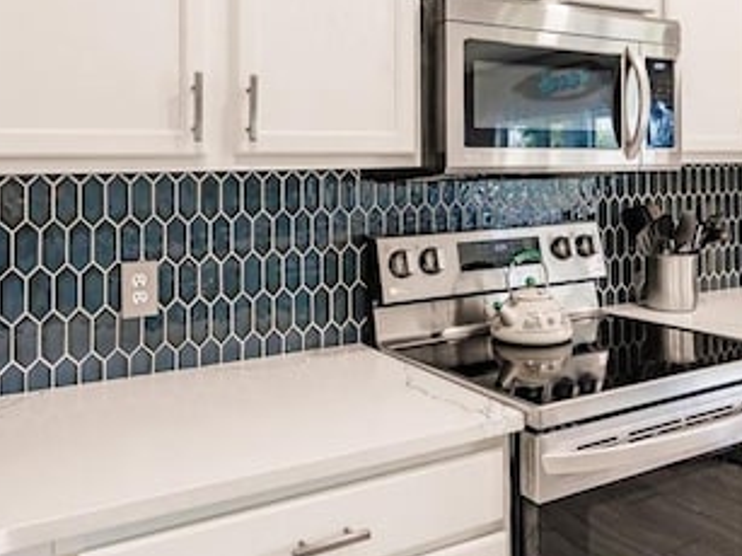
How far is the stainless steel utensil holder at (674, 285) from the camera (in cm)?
229.9
